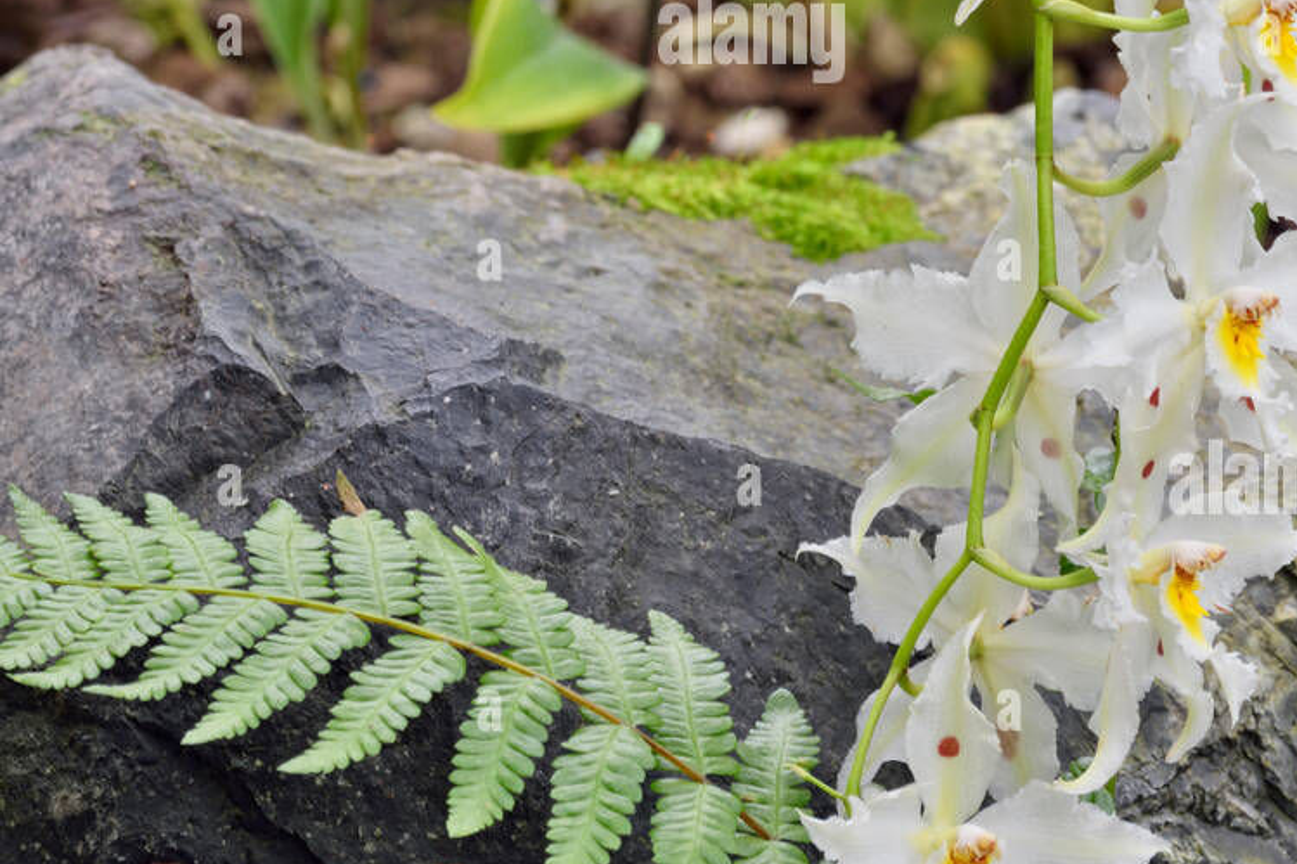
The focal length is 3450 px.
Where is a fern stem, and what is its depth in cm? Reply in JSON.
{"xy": [432, 641], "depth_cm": 64.7}
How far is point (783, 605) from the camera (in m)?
0.730
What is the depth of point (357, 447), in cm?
72.6
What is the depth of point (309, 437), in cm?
72.9
